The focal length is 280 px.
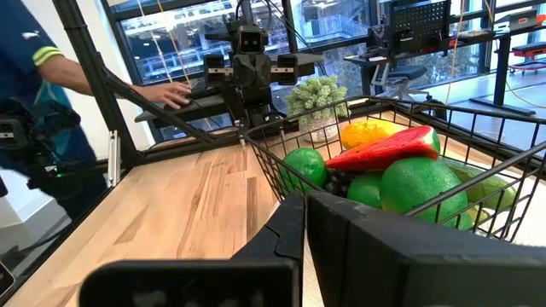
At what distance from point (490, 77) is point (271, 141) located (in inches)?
165.83

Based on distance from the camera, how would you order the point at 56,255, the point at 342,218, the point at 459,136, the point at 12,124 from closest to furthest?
the point at 342,218 → the point at 56,255 → the point at 459,136 → the point at 12,124

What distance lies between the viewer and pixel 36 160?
27.78 inches

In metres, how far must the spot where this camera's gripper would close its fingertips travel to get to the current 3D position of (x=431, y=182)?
0.18

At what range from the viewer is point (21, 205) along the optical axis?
92.25 inches

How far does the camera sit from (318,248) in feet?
0.27

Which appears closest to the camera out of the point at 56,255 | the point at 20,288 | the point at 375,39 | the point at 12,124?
the point at 20,288

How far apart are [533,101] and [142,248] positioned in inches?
156.03

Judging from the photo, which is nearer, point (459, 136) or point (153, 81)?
point (459, 136)

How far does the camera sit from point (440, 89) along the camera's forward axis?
3.61 m

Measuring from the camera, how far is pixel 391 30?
2248 mm

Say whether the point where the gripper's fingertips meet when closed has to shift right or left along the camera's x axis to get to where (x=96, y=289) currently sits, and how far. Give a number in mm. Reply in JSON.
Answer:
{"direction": "left", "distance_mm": 33}

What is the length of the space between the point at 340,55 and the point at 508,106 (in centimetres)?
195.0

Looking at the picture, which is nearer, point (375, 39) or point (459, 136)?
point (459, 136)

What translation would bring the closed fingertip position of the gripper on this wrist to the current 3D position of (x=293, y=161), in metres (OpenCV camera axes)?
(0.010, -0.009, 0.250)

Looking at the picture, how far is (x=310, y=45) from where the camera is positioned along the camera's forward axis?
353.7cm

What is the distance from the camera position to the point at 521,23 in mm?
2363

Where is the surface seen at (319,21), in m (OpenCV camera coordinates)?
(0.527, -1.665, 3.455)

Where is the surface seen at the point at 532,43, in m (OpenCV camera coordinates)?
(3.345, -1.444, 3.581)

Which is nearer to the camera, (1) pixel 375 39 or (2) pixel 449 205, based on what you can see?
(2) pixel 449 205

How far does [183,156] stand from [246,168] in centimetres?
24.0

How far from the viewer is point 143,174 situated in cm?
67.6

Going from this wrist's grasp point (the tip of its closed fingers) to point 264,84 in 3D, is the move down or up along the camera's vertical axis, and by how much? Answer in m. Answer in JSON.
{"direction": "up", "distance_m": 0.157}

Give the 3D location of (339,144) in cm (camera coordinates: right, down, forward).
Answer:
(13.6, -2.1, 61.1)

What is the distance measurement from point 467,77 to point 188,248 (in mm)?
4383

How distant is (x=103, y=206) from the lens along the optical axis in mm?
548

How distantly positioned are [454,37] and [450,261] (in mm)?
2934
